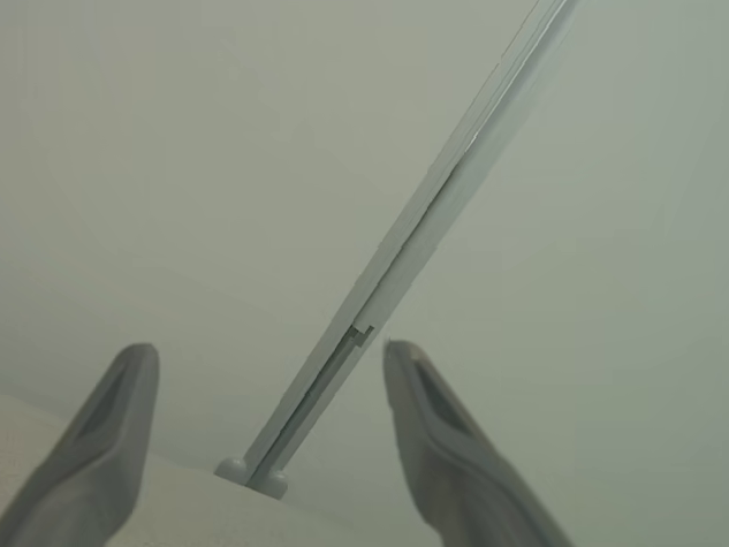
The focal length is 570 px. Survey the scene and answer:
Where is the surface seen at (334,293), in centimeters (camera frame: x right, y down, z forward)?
(-3.8, 2.6, 72.4)

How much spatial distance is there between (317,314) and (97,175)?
31.0cm

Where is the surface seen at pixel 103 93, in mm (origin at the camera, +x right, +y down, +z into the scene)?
(-266, -184, 555)

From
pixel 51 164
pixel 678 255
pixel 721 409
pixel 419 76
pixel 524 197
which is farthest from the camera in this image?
pixel 721 409

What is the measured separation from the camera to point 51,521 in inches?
2.54

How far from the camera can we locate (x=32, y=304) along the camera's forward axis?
592 millimetres

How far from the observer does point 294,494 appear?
804mm

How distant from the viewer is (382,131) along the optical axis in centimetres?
68.0

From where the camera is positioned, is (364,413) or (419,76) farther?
(364,413)

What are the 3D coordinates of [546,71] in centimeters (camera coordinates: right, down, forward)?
(21.5, -24.1, 72.5)

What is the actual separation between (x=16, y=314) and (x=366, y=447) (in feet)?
1.62

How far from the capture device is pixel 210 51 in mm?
581

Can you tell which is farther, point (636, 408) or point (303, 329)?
point (636, 408)

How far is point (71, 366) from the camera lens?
0.63m

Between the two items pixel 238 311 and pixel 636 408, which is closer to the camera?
pixel 238 311

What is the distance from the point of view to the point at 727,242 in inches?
35.28

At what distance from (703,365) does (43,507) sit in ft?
3.48

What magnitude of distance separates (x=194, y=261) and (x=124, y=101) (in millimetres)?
190

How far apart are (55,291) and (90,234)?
7.7 cm

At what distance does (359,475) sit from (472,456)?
0.80 metres

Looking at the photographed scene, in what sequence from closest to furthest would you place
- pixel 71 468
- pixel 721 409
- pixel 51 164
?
pixel 71 468 < pixel 51 164 < pixel 721 409

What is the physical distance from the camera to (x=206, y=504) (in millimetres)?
417

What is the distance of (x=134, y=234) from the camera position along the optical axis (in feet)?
2.00
